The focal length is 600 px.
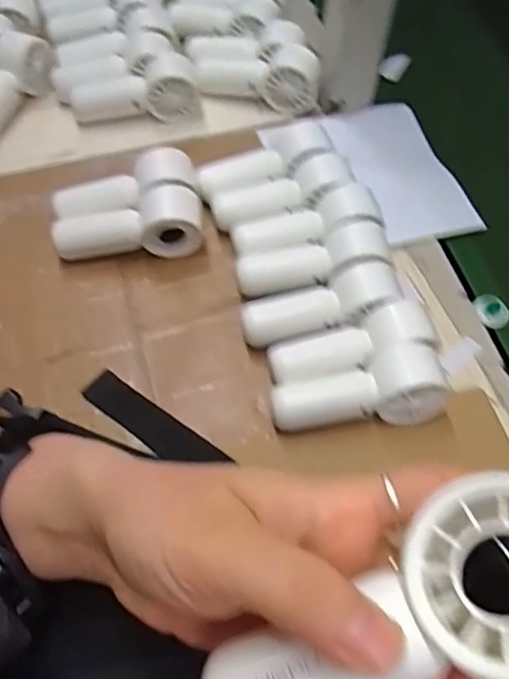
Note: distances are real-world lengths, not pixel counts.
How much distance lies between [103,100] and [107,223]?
14.2 cm

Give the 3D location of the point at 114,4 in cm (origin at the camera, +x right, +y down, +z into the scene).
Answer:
(-13.2, -31.5, 57.3)

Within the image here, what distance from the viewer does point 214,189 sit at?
469mm

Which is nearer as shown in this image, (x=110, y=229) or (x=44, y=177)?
(x=110, y=229)

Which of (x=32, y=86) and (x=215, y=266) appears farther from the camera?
(x=32, y=86)

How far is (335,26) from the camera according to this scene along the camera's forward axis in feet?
1.645

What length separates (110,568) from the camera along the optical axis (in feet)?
0.647

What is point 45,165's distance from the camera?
0.520 meters

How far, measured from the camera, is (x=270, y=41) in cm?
54.3

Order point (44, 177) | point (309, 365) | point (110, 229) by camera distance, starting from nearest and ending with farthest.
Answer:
1. point (309, 365)
2. point (110, 229)
3. point (44, 177)

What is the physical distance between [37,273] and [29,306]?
29 millimetres

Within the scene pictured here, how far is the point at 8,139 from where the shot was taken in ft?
1.731

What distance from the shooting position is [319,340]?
39.9cm

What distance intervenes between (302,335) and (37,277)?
0.685 ft

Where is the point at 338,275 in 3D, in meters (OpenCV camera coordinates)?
(0.058, -0.044, 0.414)

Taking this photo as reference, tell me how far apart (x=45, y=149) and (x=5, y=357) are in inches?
8.08

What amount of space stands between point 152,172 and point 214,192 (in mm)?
49

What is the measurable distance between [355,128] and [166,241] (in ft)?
0.720

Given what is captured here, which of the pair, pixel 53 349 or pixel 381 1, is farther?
pixel 381 1

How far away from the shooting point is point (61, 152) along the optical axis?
1.708ft

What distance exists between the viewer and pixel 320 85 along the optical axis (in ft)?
1.738

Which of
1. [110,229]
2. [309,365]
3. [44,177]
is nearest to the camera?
[309,365]

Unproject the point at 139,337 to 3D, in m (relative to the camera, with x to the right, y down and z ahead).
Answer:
(-0.085, -0.001, 0.441)
